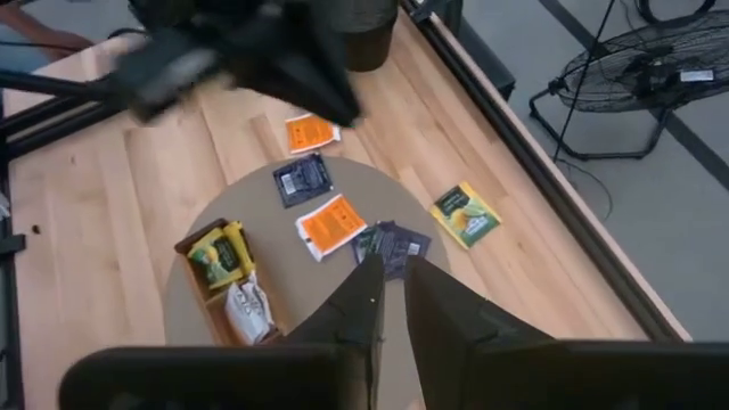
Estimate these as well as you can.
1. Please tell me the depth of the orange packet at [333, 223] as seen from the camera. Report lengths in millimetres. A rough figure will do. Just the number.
503
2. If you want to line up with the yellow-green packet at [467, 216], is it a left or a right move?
right
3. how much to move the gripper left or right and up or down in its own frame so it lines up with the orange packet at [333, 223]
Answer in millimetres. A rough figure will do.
49 left, then 142 down
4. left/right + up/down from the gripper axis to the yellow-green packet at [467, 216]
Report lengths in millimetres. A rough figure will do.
129 right, then 127 down
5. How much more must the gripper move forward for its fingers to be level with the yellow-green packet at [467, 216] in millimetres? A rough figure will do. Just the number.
356
